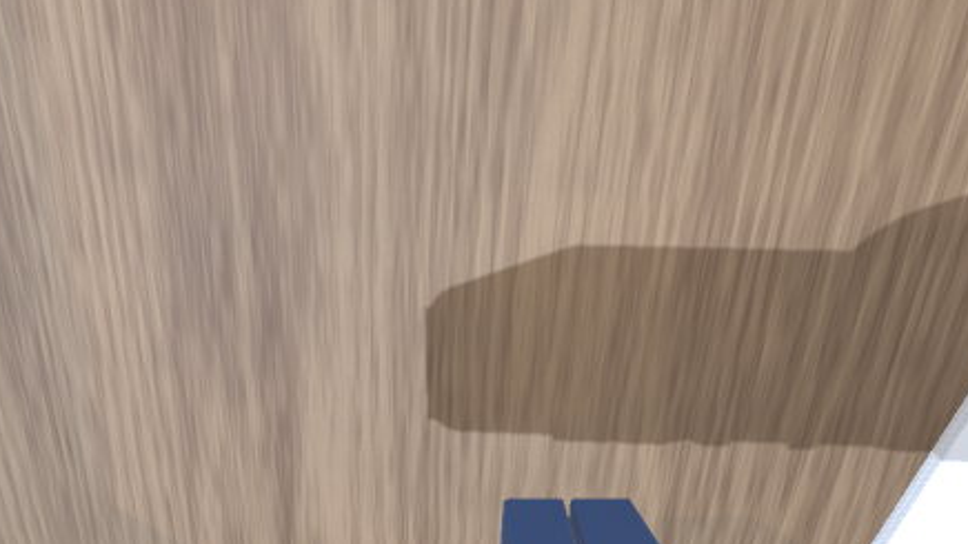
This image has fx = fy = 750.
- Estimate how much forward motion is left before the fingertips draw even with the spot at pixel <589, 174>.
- Estimated 28 mm.
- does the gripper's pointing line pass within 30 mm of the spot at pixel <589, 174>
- no
